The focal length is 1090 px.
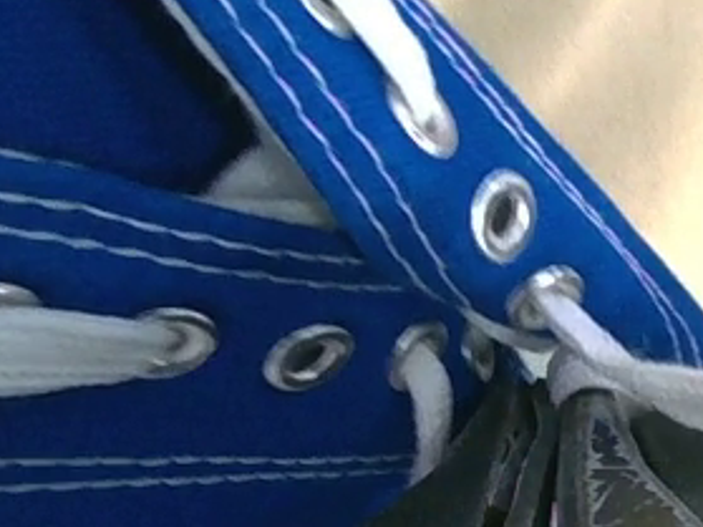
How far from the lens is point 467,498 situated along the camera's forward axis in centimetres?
9.9

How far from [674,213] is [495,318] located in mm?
162

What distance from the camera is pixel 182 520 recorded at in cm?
12.4

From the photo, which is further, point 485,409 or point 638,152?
point 638,152

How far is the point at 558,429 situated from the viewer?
0.392 feet

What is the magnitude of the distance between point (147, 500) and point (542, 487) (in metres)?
0.04

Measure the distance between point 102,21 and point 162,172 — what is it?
0.58 inches

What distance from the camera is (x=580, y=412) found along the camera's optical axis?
12.4 cm

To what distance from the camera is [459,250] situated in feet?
0.38

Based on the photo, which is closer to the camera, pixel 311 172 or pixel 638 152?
pixel 311 172

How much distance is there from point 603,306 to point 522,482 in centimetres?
3.7

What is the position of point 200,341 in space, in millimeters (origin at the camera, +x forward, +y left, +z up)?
(109, 13, -7)

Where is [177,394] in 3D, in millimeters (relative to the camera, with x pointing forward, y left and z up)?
(113, 16, -13)

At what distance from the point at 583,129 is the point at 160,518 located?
14.0 cm

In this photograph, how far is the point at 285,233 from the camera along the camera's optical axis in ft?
0.36

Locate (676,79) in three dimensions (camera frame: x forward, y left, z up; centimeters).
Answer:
(25.9, -8.0, 4.6)

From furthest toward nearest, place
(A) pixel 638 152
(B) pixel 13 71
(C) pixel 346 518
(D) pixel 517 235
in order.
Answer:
(A) pixel 638 152 > (C) pixel 346 518 > (D) pixel 517 235 > (B) pixel 13 71

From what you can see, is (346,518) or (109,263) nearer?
(109,263)

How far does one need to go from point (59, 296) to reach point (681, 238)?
21.1 cm

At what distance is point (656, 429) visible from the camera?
12.2 cm

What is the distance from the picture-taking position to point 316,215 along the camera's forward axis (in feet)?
0.36

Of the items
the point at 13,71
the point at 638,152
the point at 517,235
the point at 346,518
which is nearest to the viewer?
the point at 13,71

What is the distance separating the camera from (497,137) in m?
0.11
